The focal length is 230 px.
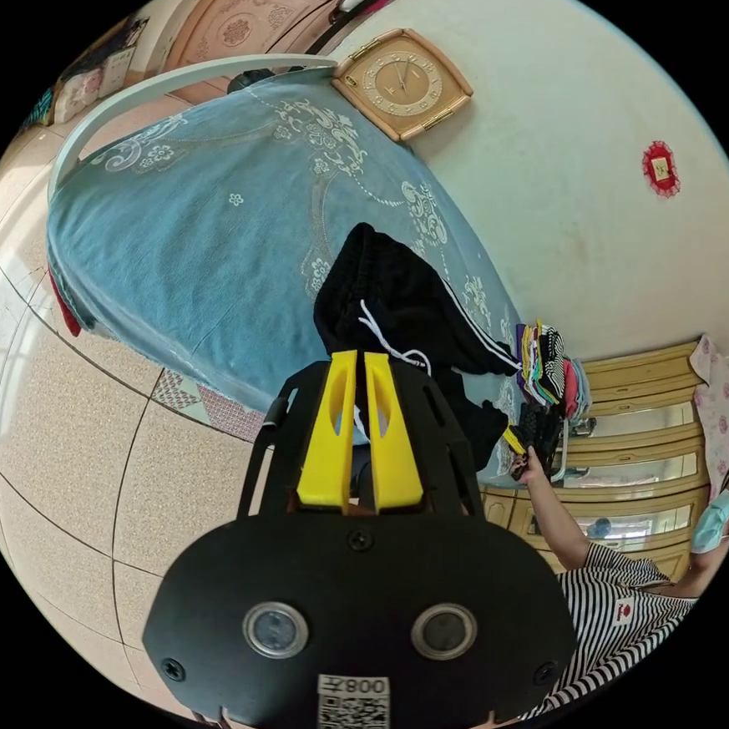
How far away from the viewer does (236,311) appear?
0.223 metres

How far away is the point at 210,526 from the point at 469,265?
3.935ft

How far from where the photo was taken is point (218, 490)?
563 mm

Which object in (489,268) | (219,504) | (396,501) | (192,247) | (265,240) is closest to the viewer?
(396,501)

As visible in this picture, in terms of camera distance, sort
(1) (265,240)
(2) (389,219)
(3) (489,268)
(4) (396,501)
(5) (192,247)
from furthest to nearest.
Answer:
1. (3) (489,268)
2. (2) (389,219)
3. (1) (265,240)
4. (5) (192,247)
5. (4) (396,501)

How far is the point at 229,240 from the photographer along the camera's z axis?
0.720ft

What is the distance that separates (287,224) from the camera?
10.90 inches

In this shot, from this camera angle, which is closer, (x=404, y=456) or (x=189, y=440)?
(x=404, y=456)

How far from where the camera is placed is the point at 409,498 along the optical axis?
6.2 centimetres

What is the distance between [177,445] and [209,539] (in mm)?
687

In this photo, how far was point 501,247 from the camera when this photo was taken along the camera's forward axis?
2.808ft

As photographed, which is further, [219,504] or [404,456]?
[219,504]

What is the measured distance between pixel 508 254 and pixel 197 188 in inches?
44.36

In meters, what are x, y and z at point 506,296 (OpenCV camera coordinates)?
(0.714, -0.338, 1.030)

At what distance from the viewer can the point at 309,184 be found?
310mm

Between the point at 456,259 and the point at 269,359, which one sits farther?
the point at 456,259

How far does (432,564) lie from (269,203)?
0.371 metres

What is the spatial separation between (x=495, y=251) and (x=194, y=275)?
111.1cm

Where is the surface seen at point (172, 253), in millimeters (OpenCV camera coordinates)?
(-196, -113, 175)

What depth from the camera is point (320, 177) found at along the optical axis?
12.86 inches

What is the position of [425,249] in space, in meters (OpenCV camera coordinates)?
(0.150, -0.281, 0.525)

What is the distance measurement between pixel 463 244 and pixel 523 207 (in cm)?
33.0

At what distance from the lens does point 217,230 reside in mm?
210
